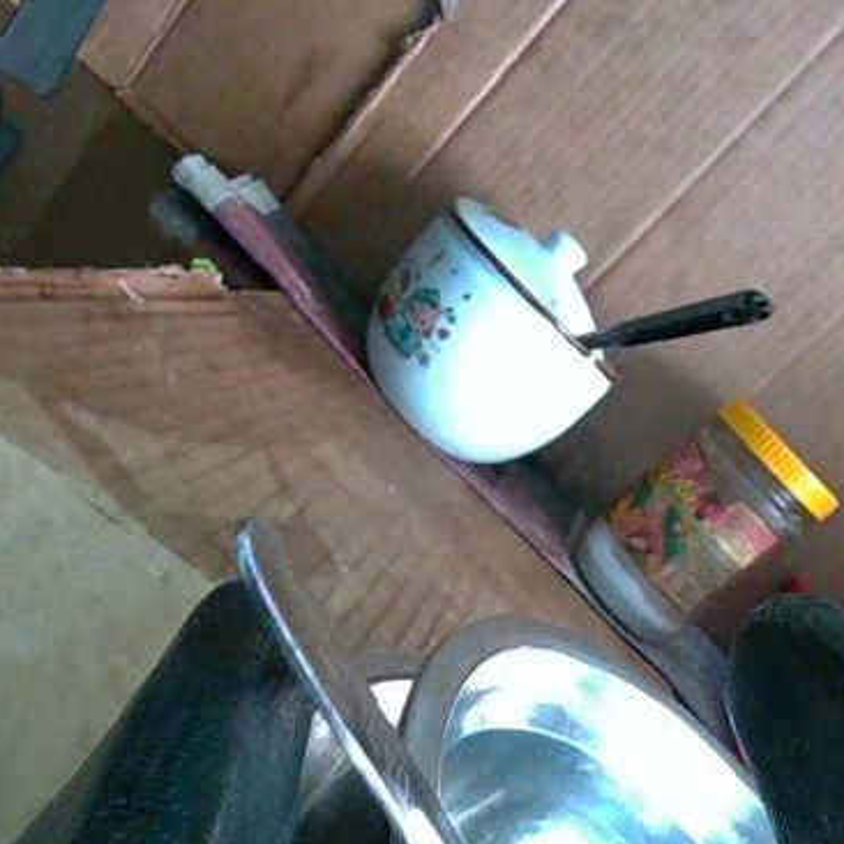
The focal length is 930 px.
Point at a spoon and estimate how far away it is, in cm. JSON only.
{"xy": [734, 310], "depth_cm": 36.0}
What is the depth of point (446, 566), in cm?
35.3
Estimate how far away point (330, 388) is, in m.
0.41
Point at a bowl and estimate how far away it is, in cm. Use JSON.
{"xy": [478, 317], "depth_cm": 41.1}
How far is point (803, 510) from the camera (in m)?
0.45
